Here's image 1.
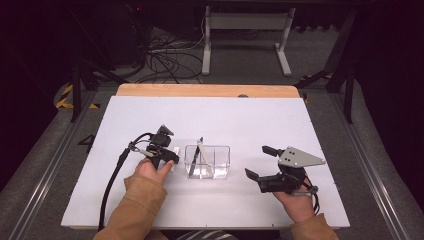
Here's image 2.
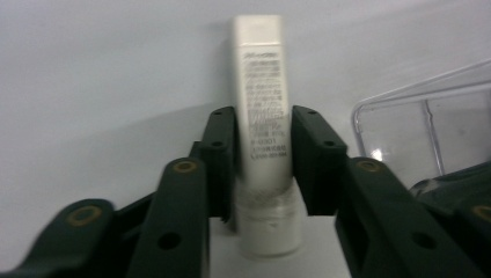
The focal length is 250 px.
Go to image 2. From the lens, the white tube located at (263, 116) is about 0.087 m away.
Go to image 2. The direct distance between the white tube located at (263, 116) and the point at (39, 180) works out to 0.088 m.
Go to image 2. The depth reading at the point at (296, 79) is 0.114 m.
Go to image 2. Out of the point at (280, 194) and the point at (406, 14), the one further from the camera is the point at (406, 14).
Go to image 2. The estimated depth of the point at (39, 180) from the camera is 0.094 m.
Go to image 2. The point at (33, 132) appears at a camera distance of 0.094 m.
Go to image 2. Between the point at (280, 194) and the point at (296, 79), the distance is 0.054 m.
